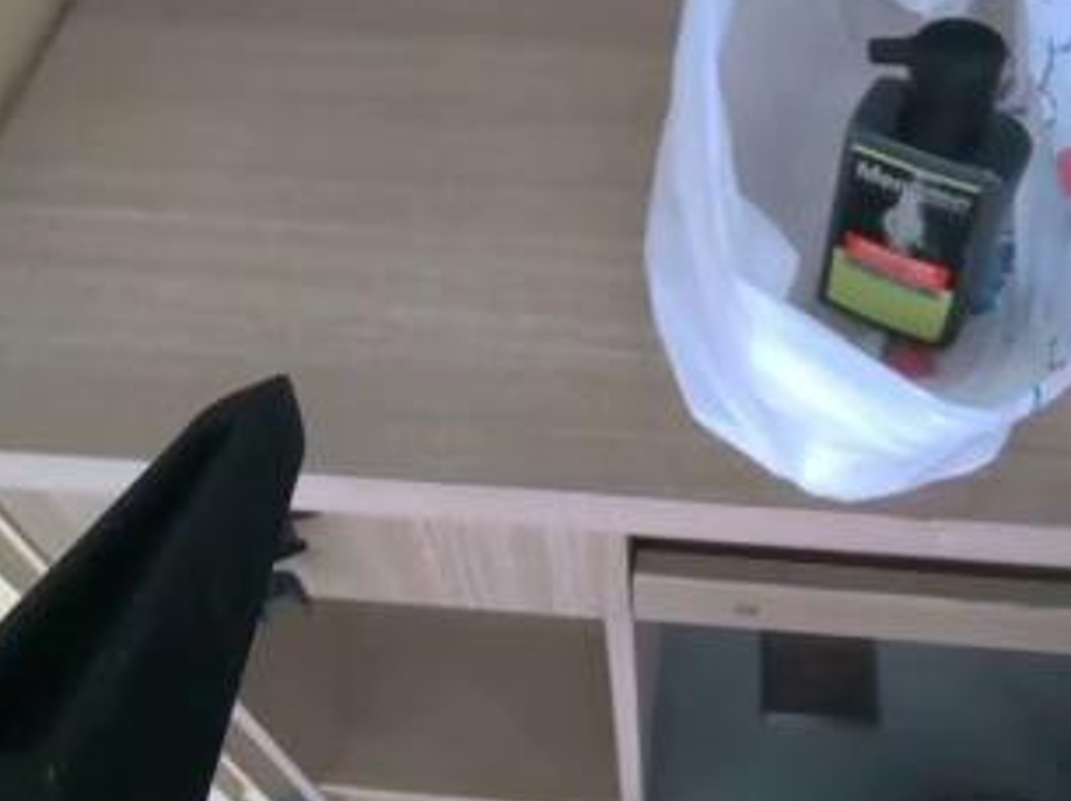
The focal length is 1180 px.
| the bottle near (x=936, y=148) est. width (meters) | 0.060 |
